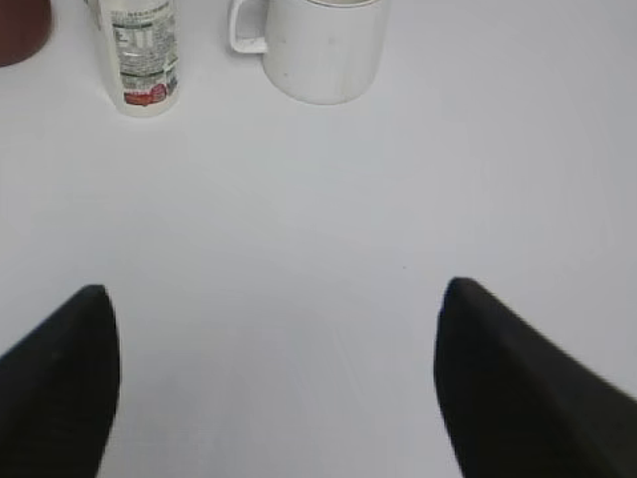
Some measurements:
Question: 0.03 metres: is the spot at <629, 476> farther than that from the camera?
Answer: Yes.

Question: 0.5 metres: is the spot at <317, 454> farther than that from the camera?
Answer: No.

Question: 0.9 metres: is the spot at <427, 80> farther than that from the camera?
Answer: No.

